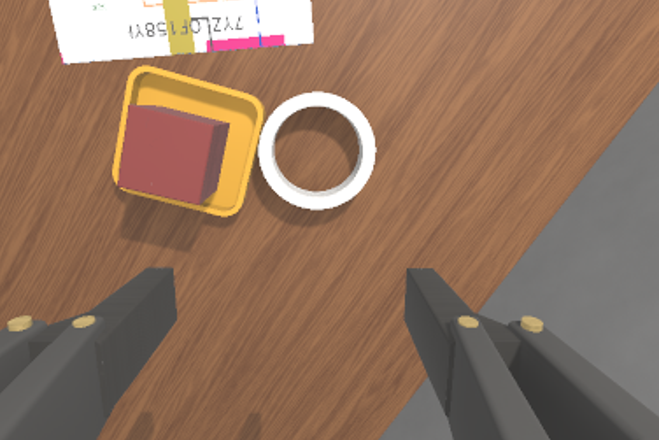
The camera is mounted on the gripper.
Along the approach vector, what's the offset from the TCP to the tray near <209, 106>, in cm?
21.4 cm
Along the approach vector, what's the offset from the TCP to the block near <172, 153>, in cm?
15.3 cm
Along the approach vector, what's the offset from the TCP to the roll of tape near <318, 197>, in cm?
19.7 cm
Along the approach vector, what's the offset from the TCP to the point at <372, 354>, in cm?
22.6 cm
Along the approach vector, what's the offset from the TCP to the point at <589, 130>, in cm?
22.7 cm
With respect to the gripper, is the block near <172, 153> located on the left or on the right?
left
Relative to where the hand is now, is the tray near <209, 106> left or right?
left
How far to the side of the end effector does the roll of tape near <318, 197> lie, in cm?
0.9 cm to the right
